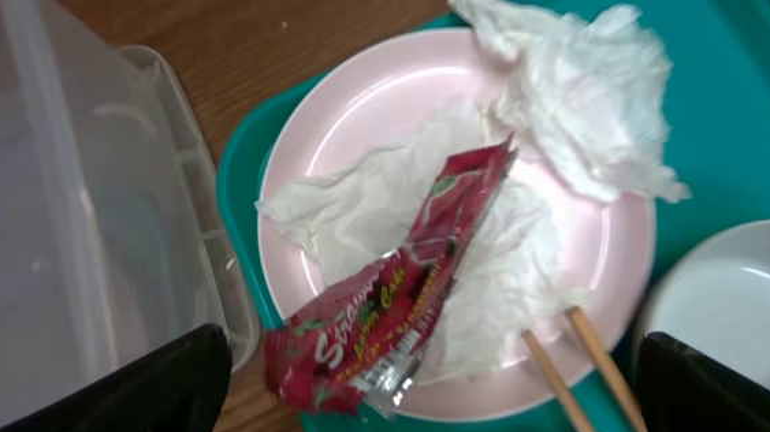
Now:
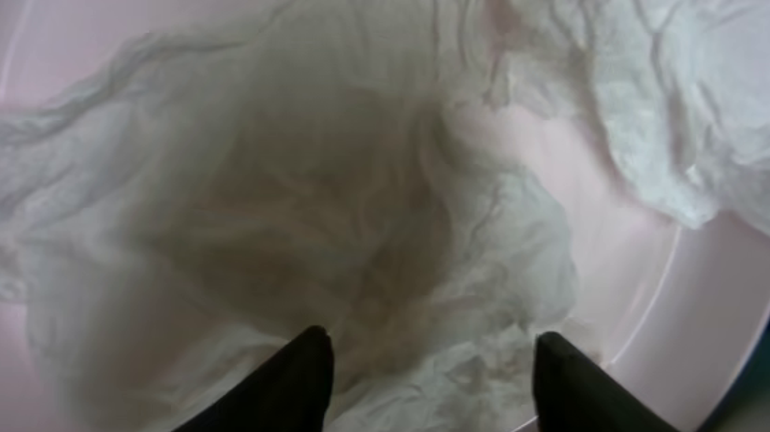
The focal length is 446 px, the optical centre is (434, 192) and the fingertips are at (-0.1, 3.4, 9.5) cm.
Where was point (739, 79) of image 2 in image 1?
[596, 129]
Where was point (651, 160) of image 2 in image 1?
[577, 172]
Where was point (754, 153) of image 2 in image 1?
[614, 157]
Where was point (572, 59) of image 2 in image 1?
[526, 133]
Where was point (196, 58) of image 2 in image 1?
[388, 153]
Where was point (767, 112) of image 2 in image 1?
[614, 140]
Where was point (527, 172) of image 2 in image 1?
[526, 186]
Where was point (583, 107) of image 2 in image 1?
[540, 154]
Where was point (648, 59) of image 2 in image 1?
[554, 126]
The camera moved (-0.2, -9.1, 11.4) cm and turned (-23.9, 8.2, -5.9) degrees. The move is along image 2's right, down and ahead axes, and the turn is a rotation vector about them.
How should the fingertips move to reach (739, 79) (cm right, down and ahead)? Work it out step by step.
Same point in image 1: (596, 129)
Lens distortion: small
With the camera's turn undone = (596, 129) rotated by (23.9, -8.2, 5.9) degrees = (561, -61)
Shift in x = 561 - 739 = -178 px
Pixels from centre = 561 - 434 = 127 px
Depth = (focal length * move right - pixels from centre * move ahead) / shift = (446 * (-0.2) - 127 * 11.4) / (-178) = (-89.2 - 1447.8) / (-178) = -1537 / (-178) = 8.6 cm
Right of the camera = (x - centre x) * depth / focal length = (739 - 434) * 8.6 / 446 = 5.9 cm
Down from the camera = (y - centre y) * depth / focal length = (79 - 192) * 8.6 / 446 = -2.2 cm
From the fingertips = (right, down, depth) - fingertips = (5.9, -2.2, 8.6) - (-0.1, 3.4, 9.5) = (6.0, -5.6, -0.9) cm
Between the fingers? no
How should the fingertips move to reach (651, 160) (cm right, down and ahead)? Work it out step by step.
Same point in image 1: (577, 172)
Lens distortion: small
With the camera's turn undone = (577, 172) rotated by (23.9, -8.2, 5.9) degrees = (531, -12)
Shift in y = -12 - 160 = -172 px
Pixels from centre = -12 - 192 = -204 px
Depth = (focal length * move down - pixels from centre * move ahead) / shift = (446 * (-9.1) - (-204) * 11.4) / (-172) = (-4058.6 - (-2325.6)) / (-172) = -1733 / (-172) = 10.1 cm
Right of the camera = (x - centre x) * depth / focal length = (651 - 434) * 10.1 / 446 = 4.9 cm
Down from the camera = (y - centre y) * depth / focal length = (160 - 192) * 10.1 / 446 = -0.7 cm
From the fingertips = (right, down, depth) - fingertips = (4.9, -0.7, 10.1) - (-0.1, 3.4, 9.5) = (5.0, -4.1, 0.6) cm
Between the fingers? no
